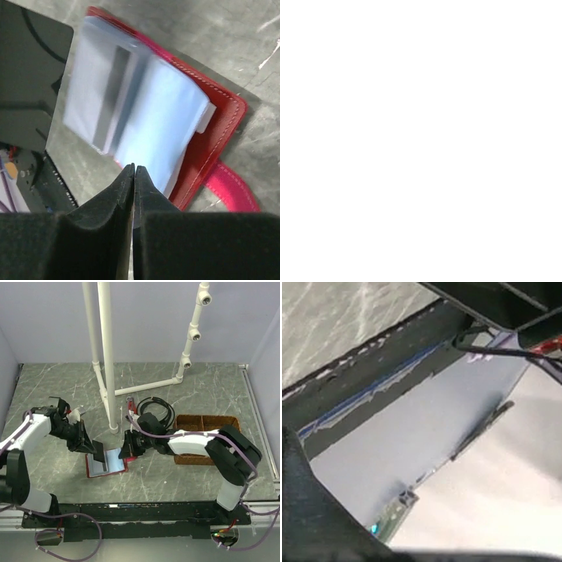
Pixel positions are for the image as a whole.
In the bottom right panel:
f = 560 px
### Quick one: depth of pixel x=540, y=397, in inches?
Pixel x=540, y=397 sits about 47 in away.

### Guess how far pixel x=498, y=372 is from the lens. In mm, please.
It's roughly 901 mm from the lens.

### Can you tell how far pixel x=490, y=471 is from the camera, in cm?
Estimated at 119 cm.

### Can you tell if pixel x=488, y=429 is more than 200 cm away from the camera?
no

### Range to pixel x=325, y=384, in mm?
It's about 400 mm away.

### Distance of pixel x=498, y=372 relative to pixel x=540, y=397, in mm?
It's about 307 mm.

